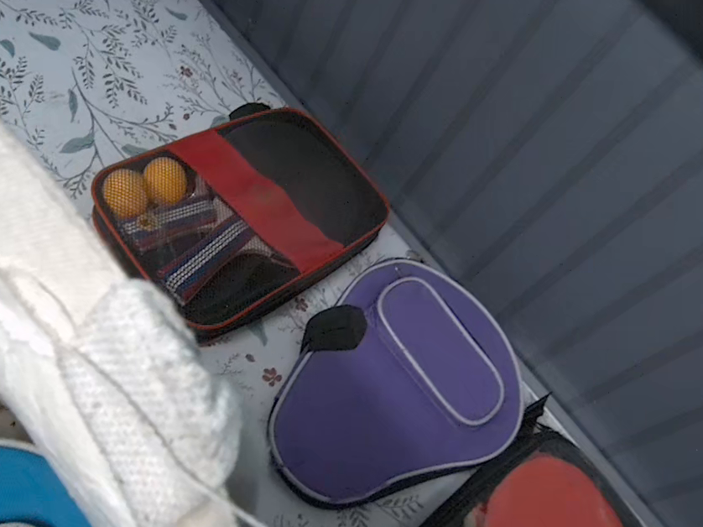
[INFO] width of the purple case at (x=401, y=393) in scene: 18.0 centimeters
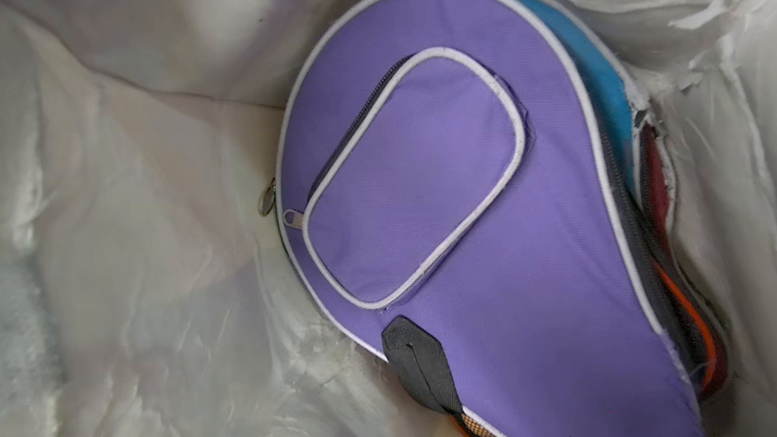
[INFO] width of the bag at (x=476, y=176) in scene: 24.8 centimeters
